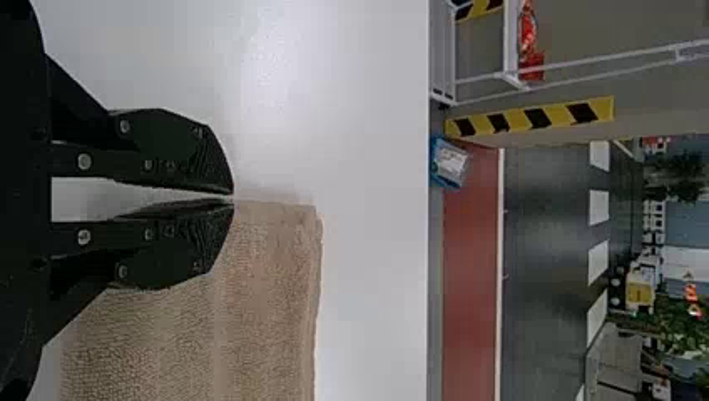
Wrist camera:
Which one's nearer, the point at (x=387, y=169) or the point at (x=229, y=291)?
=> point at (x=229, y=291)
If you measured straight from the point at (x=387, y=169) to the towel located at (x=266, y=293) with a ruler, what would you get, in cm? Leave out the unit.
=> 17.3
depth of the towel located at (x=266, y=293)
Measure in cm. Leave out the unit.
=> 24.0
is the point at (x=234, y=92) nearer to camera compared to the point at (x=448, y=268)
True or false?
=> true
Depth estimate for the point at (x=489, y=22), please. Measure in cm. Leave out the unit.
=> 187.3
